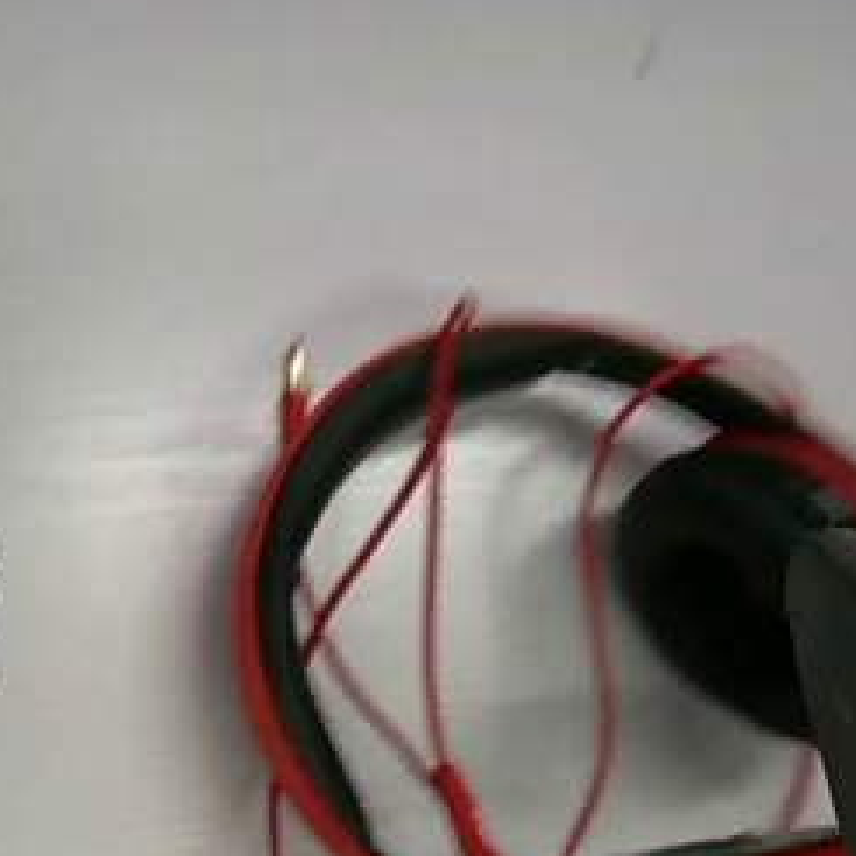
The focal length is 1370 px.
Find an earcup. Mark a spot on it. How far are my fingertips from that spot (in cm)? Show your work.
Where the fingertips would meet: at (382, 556), depth ≈ 14.9 cm
Earcup: at (711, 525), depth ≈ 35.9 cm
Forward = object depth − fingertip depth = 35.9 − 14.9 = 21.0 cm
Right of the fingertips ≈ 7.8 cm
Down from the fingertips ≈ 1.5 cm
Straight-line distance = √(forward² + right² + down²) = √(21.0² + 7.8² + 1.5²) = 22.5 cm
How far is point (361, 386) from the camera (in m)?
0.372
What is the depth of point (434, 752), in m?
0.371
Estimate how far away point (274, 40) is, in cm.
40.9
